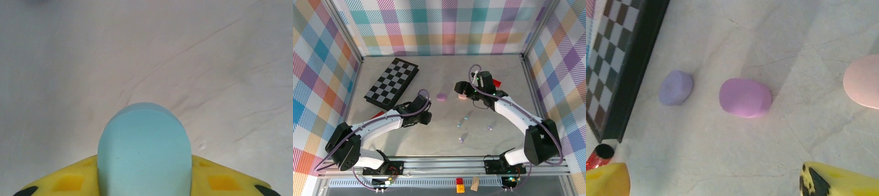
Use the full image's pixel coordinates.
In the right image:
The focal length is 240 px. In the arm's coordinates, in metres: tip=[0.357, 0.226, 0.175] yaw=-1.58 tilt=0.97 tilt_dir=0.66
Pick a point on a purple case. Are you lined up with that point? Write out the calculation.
Purple case: pixel (745, 97)
Where the gripper would land if it went straight down: (838, 156)
Error right in the picture ~ -0.076 m
Error up in the picture ~ 0.059 m
Picture right, in the arm's axes = (cos(yaw), sin(yaw)) = (cos(-1.58), sin(-1.58)) = (-0.009, -1.000)
Picture up, in the arm's axes = (-sin(yaw), cos(yaw)) = (1.000, -0.009)
Move = error right * picture right + error up * picture up = -0.076 * (-0.009, -1.000) + 0.059 * (1.000, -0.009) = (0.060, 0.075) m
Goal = tip + move = (0.357, 0.226) + (0.060, 0.075) = (0.417, 0.301) m
Distance to move = sqrt(0.060**2 + 0.075**2) = 0.096 m
Lined up (within 0.02 m)? 0.096 >= 0.02, so no
